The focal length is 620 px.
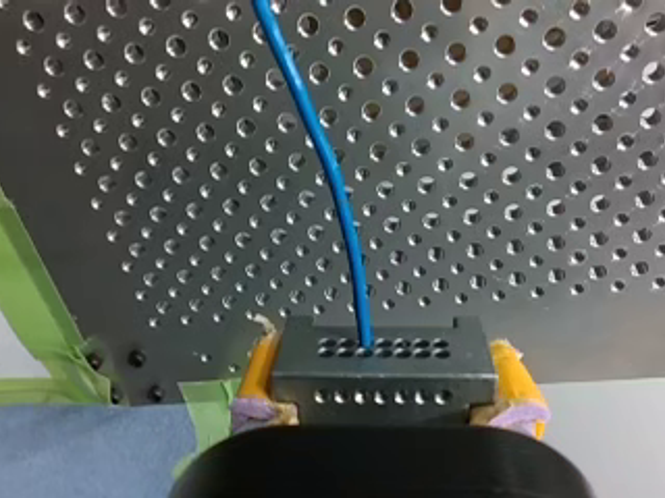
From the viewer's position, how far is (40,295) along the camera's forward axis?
37.9 cm

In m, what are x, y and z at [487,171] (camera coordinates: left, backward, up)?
(-0.073, -0.293, 0.037)

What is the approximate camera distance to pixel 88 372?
40.8 cm

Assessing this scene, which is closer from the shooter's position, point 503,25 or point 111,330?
point 503,25

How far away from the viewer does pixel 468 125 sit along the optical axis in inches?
11.12

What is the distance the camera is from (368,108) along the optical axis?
0.947 feet

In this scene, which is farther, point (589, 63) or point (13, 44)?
point (13, 44)

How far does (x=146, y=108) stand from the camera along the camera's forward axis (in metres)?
0.303

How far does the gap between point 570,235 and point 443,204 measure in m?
0.065

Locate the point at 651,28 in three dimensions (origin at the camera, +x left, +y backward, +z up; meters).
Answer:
(-0.130, -0.249, 0.090)

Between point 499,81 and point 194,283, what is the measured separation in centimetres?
19.6

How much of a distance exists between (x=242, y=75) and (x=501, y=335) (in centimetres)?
19.5

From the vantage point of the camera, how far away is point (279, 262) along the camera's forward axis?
34.0 cm

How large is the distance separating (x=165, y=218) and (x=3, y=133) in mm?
85

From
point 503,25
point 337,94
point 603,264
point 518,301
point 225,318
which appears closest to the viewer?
point 503,25

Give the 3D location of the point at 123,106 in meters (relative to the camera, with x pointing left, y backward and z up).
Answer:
(0.097, -0.303, 0.066)

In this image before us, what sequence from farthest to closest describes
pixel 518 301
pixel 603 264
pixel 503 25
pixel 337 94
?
pixel 518 301, pixel 603 264, pixel 337 94, pixel 503 25

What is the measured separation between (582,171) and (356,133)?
0.107 m

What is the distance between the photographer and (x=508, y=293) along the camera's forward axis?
0.330 meters

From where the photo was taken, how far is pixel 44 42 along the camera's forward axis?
0.292m

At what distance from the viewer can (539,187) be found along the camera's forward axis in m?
0.294

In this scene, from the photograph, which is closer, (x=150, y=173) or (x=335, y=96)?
(x=335, y=96)

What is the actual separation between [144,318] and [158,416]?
147 millimetres
